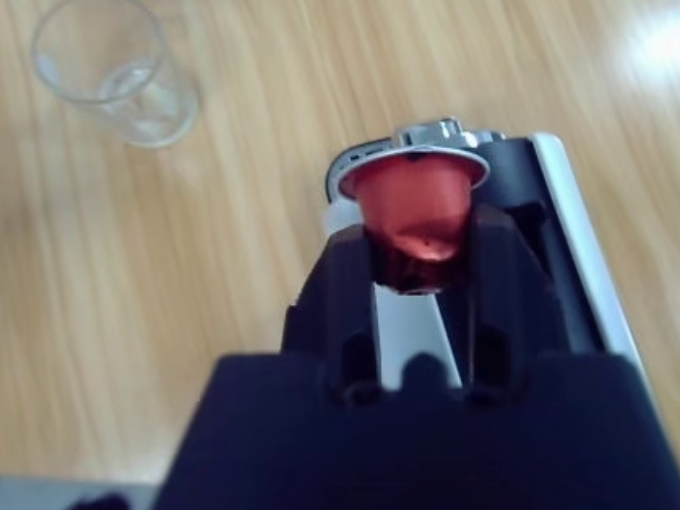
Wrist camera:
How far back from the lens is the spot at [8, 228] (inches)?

14.7 in.

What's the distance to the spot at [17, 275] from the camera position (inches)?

14.5 in.

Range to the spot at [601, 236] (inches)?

14.6 in.

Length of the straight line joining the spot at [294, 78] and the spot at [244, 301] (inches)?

7.0 in.

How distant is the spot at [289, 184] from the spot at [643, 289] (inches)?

11.7 in.

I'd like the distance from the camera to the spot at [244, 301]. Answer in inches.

14.4 in.

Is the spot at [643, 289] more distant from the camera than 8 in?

Yes.

